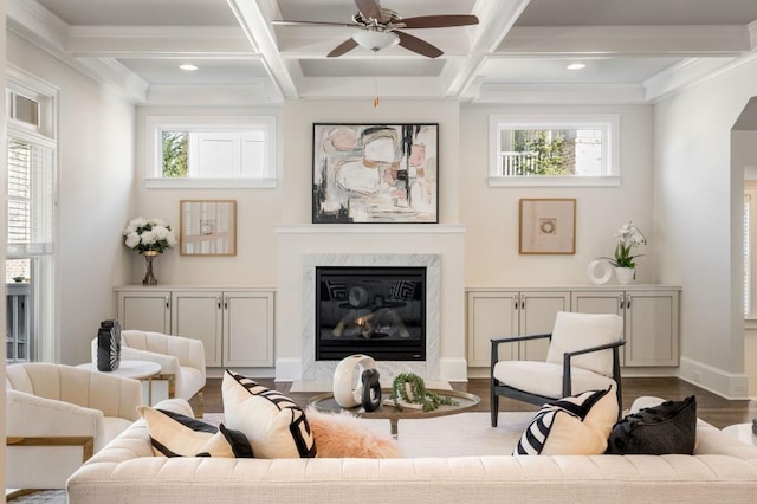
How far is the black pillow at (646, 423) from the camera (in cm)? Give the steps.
Edge pixels: (610, 435), (696, 433)
Actual size ≈ 25.7 cm
Size in pixels = √((696 − 610)² + (435 − 433)²) = 86 px
Focal length ≈ 690 px
Distance from the camera = focal length × actual size / size in pixels = 690 × 25.7 / 86 = 206.2 cm
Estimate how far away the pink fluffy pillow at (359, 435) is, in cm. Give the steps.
Edge pixels: (305, 409), (402, 455)
Actual size ≈ 32.5 cm
Size in pixels = √((402 − 305)² + (455 − 409)²) = 107 px
Distance from the camera = focal length × actual size / size in pixels = 690 × 32.5 / 107 = 209.6 cm
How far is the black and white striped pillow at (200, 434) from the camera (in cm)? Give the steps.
Edge pixels: (147, 429), (252, 450)
Actual size ≈ 32.9 cm
Size in pixels = √((252 − 147)² + (450 − 429)²) = 107 px
Distance from the camera = focal length × actual size / size in pixels = 690 × 32.9 / 107 = 212.2 cm
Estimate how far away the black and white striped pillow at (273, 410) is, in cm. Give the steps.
Edge pixels: (222, 404), (315, 446)
Actual size ≈ 30.2 cm
Size in pixels = √((315 − 222)² + (446 − 404)²) = 102 px
Distance from the camera = focal length × actual size / size in pixels = 690 × 30.2 / 102 = 204.3 cm
